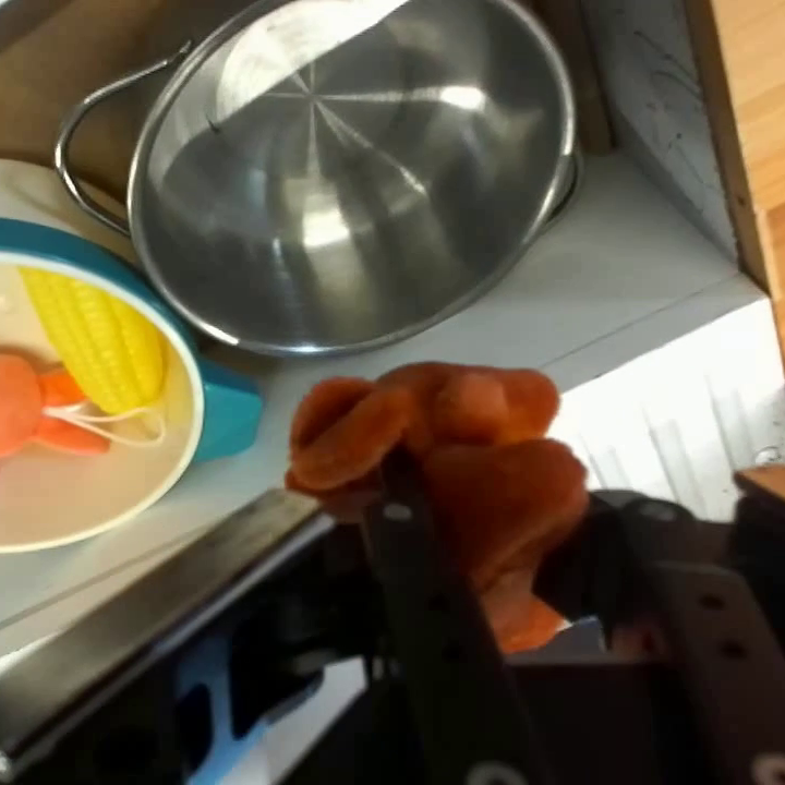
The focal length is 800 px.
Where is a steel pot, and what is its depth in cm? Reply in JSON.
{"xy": [355, 159], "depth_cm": 23.2}
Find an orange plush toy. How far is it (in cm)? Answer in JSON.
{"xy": [467, 415], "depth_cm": 14.7}
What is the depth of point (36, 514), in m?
0.277
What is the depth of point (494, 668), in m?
0.083
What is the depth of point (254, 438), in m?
0.269
